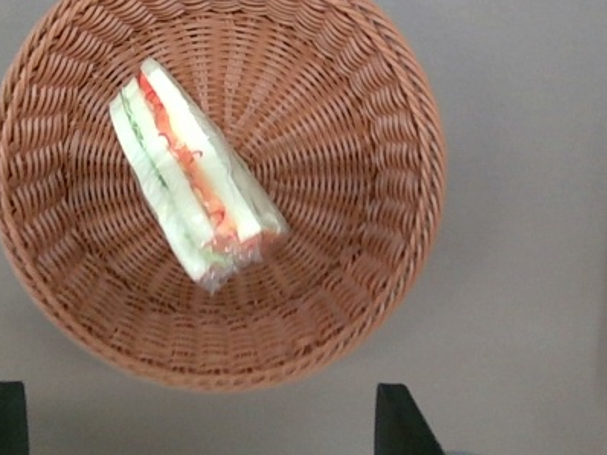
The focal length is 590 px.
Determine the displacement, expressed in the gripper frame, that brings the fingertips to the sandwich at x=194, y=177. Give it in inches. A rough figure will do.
Approximately 1 inch to the left, 1 inch up and 7 inches forward.
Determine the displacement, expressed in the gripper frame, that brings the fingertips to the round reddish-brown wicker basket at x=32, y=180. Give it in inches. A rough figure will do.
Approximately 5 inches to the left, 1 inch up and 9 inches forward.
